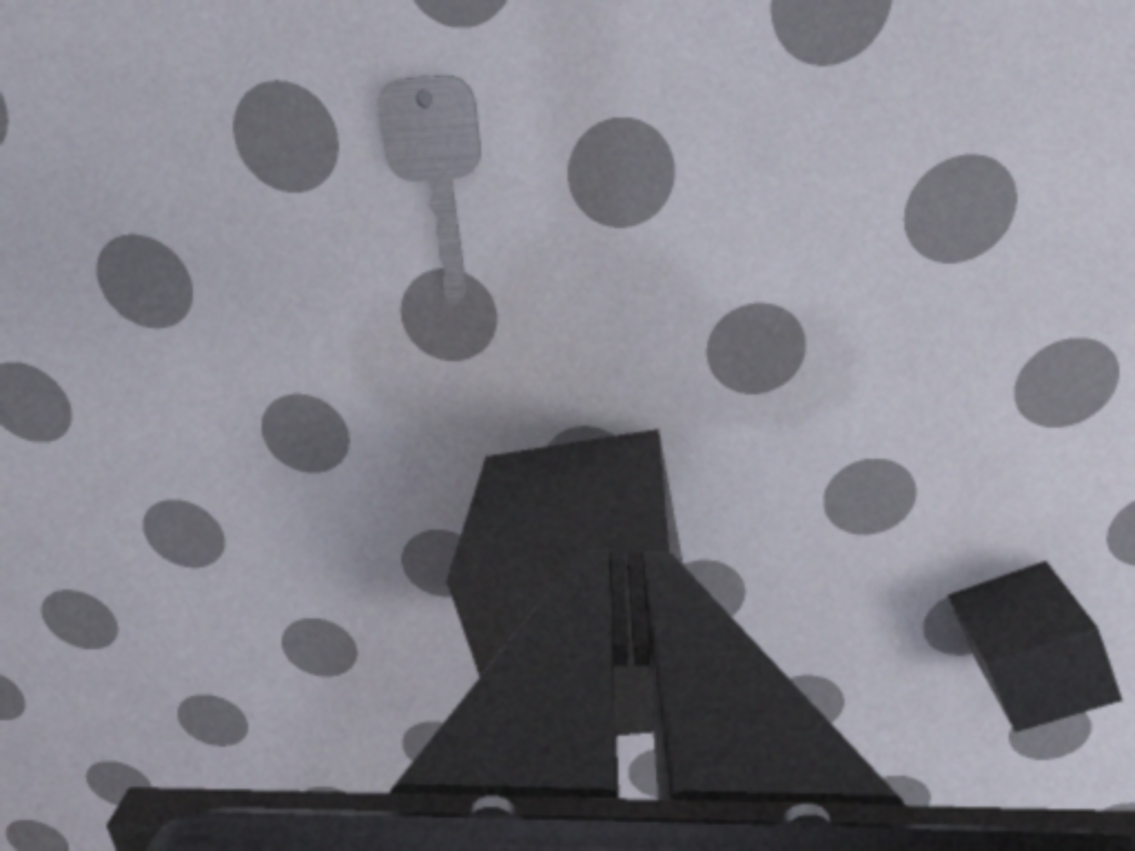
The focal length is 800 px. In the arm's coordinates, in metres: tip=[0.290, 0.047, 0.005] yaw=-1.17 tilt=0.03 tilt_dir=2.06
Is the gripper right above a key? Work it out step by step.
Key: at (433, 154)
Going straight down, the gripper lands at: (624, 378)
Offset right in the picture: about -0.048 m
Offset up in the picture: about 0.059 m
Picture right, in the arm's axes = (cos(yaw), sin(yaw)) = (cos(-1.17), sin(-1.17)) = (0.390, -0.921)
Picture up, in the arm's axes = (-sin(yaw), cos(yaw)) = (0.921, 0.390)
Move = offset right * picture right + offset up * picture up = -0.048 * (0.390, -0.921) + 0.059 * (0.921, 0.390) = (0.036, 0.067) m
Target = tip + move = (0.290, 0.047) + (0.036, 0.067) = (0.326, 0.114) m
Length of the move = sqrt(0.036^2 + 0.067^2) = 0.076 m
Lined up (within 0.02 m)? 0.076 >= 0.02, so no
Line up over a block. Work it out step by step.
Block: at (548, 528)
Going straight down, the gripper lands at: (624, 378)
Offset right in the picture: about -0.018 m
Offset up in the picture: about -0.021 m
Picture right, in the arm's axes = (cos(yaw), sin(yaw)) = (cos(-1.17), sin(-1.17)) = (0.390, -0.921)
Picture up, in the arm's axes = (-sin(yaw), cos(yaw)) = (0.921, 0.390)
Move = offset right * picture right + offset up * picture up = -0.018 * (0.390, -0.921) + (-0.021) * (0.921, 0.390) = (-0.026, 0.008) m
Target = tip + move = (0.290, 0.047) + (-0.026, 0.008) = (0.264, 0.055) m
Length of the move = sqrt((-0.026)^2 + 0.008^2) = 0.027 m
Lined up before moving (within 0.02 m)? 0.027 >= 0.02, so no
